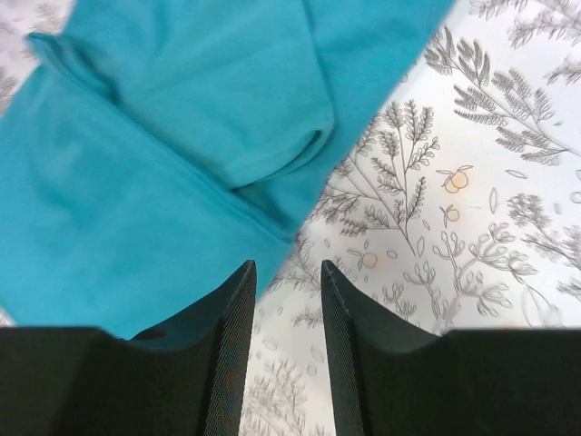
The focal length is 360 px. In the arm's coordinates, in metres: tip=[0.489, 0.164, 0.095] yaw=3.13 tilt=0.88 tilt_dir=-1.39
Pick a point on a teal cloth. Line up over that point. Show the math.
Teal cloth: pixel (176, 132)
Where the gripper would land: (317, 250)
Offset right in the picture ≈ -0.087 m
Offset up in the picture ≈ 0.075 m
Picture right, in the arm's axes = (cos(yaw), sin(yaw)) = (cos(3.13), sin(3.13)) = (-1.000, 0.012)
Picture up, in the arm's axes = (-sin(yaw), cos(yaw)) = (-0.012, -1.000)
Move = offset right * picture right + offset up * picture up = -0.087 * (-1.000, 0.012) + 0.075 * (-0.012, -1.000) = (0.086, -0.076) m
Target = tip + move = (0.489, 0.164) + (0.086, -0.076) = (0.575, 0.088) m
Distance to move = sqrt(0.086^2 + (-0.076)^2) = 0.115 m
Lined up before moving (within 0.02 m)? 0.115 >= 0.02, so no
